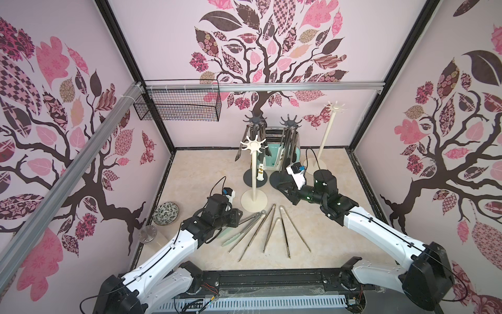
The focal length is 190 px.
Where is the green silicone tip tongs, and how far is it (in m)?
(228, 236), 0.875 m
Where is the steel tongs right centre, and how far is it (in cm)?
(281, 208), 96.5 cm
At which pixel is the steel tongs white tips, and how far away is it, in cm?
(279, 161), 86.5 cm
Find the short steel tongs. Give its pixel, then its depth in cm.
(279, 219), 92.3 cm
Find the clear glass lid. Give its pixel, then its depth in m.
(147, 234), 0.731 m
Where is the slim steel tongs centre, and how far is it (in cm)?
(270, 224), 89.4 cm
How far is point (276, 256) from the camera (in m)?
0.824
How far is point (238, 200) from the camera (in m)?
0.994
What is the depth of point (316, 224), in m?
0.914
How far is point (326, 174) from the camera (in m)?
0.611
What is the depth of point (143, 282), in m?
0.420
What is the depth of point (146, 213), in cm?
99.0
